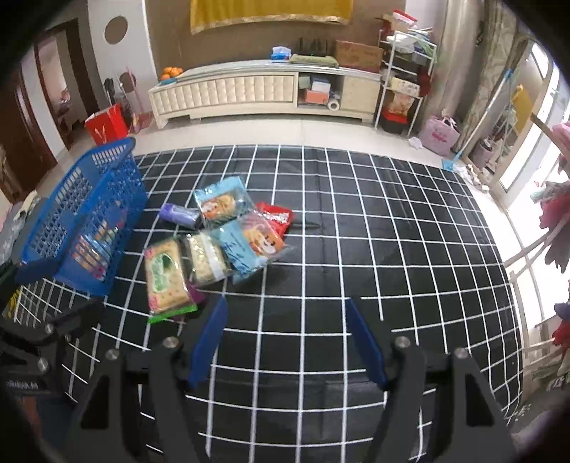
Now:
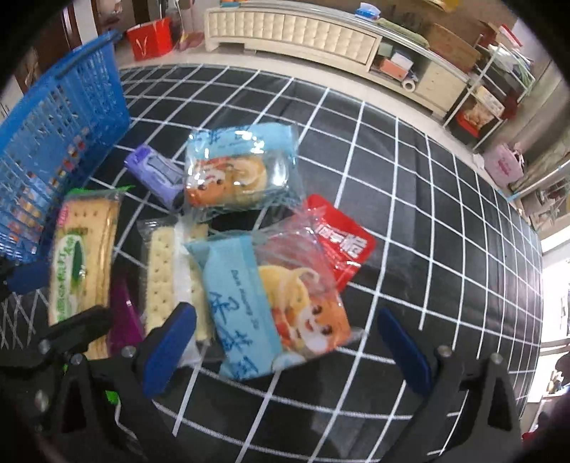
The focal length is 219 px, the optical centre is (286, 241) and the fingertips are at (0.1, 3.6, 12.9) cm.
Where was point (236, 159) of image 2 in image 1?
[219, 197]
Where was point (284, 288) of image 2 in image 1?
[252, 233]
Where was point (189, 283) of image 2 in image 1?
[213, 249]
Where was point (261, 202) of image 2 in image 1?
[236, 212]
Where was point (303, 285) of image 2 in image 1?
[259, 230]
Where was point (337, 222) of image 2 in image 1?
[273, 210]
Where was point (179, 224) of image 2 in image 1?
[201, 232]
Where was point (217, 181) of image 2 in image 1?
[214, 206]
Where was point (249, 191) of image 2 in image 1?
[229, 207]
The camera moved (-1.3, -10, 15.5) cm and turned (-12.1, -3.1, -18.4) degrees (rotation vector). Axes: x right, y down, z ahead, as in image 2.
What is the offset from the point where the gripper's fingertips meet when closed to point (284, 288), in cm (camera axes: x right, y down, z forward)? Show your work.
In image 1: (252, 233)
Lens distortion: small
Corrected for the turn = (252, 233) rotated by (12.1, 3.1, 18.4) degrees = (275, 178)
Disparity in y = 178 - 288 = -110 px
Pixels from centre = 178 - 241 = -63 px
Depth = (focal length × move down - pixels from centre × move ahead) / disparity = (219 × (-10) - (-63) × 15.5) / (-110) = (-2190 - (-976.5)) / (-110) = -1213.5 / (-110) = 11.0 cm
Right of the camera = (x - centre x) × depth / focal length = (284 - 286) × 11.0 / 219 = -0.1 cm
Down from the camera = (y - centre y) × depth / focal length = (288 - 241) × 11.0 / 219 = 2.4 cm
From the fingertips = (right, down, depth) - fingertips = (-0.1, 2.4, 11.0) - (0.1, 3.6, 12.9) = (-0.2, -1.2, -1.9) cm
Would the fingertips close on that exact spot? maybe
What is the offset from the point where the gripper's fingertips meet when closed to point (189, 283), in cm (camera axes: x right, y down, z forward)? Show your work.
In image 1: (213, 249)
Lens distortion: small
Corrected for the turn = (213, 249) rotated by (12.1, 3.1, 18.4) degrees = (233, 181)
Disparity in y = 181 - 283 = -102 px
Pixels from centre = 181 - 241 = -60 px
Depth = (focal length × move down - pixels from centre × move ahead) / disparity = (219 × (-10) - (-60) × 15.5) / (-102) = (-2190 - (-930)) / (-102) = -1260 / (-102) = 12.4 cm
Right of the camera ≈ -6.0 cm
Down from the camera ≈ 2.6 cm
From the fingertips = (right, down, depth) - fingertips = (-6.0, 2.6, 12.4) - (0.1, 3.6, 12.9) = (-6.1, -1.0, -0.5) cm
Would the fingertips close on that exact spot? no
